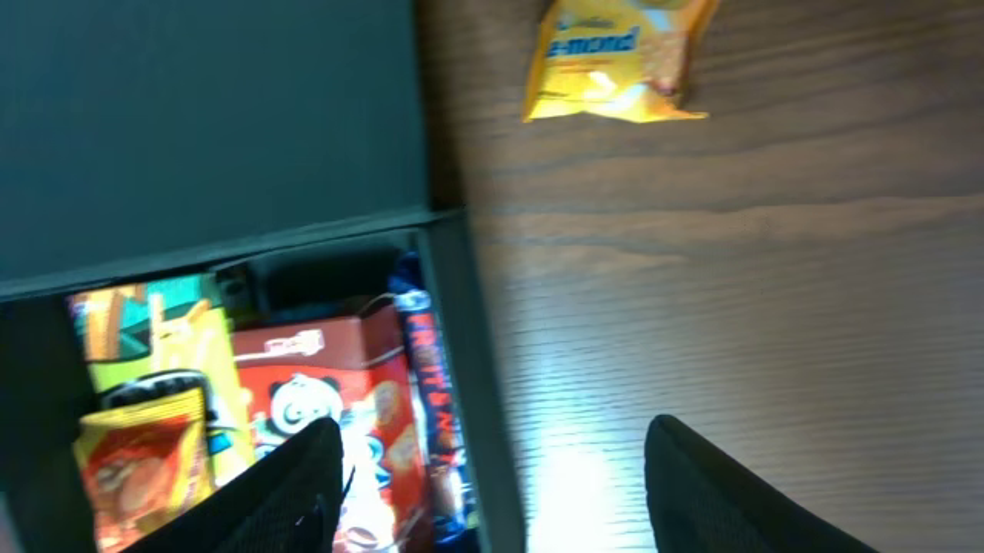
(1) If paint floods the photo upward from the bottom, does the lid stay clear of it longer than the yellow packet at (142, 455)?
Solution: yes
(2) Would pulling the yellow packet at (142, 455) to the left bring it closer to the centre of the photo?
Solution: no
